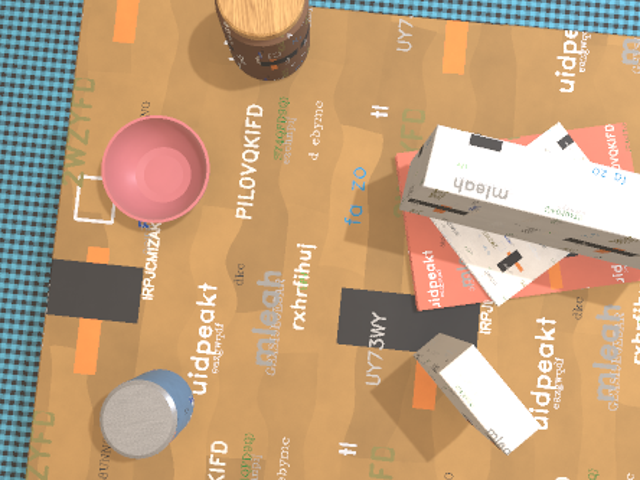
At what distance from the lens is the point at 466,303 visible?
0.852 metres

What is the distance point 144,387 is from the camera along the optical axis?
0.754 meters

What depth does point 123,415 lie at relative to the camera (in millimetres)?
753

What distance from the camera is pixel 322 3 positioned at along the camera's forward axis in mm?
1666

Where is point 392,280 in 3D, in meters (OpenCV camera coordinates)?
(0.079, 0.044, 0.872)

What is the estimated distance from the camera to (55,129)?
5.403 feet

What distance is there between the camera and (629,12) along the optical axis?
5.470 feet

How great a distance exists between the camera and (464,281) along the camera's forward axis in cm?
85.4

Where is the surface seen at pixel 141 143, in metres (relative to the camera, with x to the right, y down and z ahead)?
(-0.194, -0.105, 0.866)

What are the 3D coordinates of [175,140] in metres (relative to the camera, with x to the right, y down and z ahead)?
(-0.158, -0.109, 0.868)

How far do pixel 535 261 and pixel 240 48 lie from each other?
0.376 metres

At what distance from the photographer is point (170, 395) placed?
0.761 metres

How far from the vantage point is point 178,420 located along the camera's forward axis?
2.492ft
